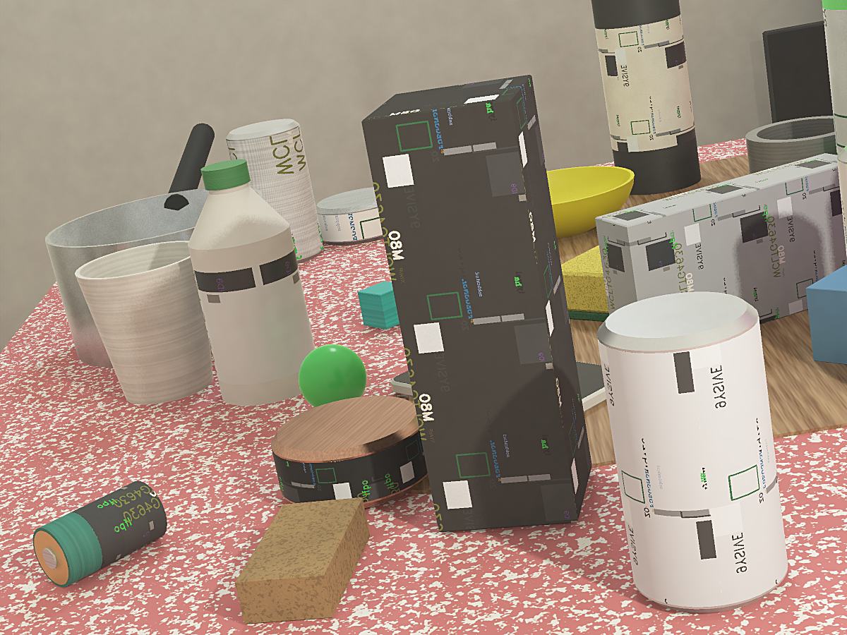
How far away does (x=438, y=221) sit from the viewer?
693 millimetres

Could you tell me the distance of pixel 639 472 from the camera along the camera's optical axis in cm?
61.7

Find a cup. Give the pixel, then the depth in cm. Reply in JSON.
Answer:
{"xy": [150, 320], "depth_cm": 100.2}

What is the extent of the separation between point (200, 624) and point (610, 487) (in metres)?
0.217

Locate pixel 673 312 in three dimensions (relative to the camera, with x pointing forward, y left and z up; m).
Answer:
(0.623, -0.103, 0.002)

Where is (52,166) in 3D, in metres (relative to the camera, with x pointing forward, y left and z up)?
(3.582, 0.880, 0.358)

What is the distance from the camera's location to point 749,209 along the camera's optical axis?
937 mm

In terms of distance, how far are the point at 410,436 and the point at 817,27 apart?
2.825m

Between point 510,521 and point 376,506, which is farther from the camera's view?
point 376,506

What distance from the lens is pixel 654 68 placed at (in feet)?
4.316

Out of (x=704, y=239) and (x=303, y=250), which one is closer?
(x=704, y=239)

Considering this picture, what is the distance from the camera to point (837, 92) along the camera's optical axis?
1.171 m

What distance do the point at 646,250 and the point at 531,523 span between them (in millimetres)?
245

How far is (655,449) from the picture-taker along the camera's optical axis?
0.608 metres

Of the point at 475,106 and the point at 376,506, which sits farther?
the point at 376,506

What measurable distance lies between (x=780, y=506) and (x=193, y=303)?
49.9 centimetres

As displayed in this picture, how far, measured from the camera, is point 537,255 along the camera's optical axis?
695mm

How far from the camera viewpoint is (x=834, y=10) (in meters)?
1.147
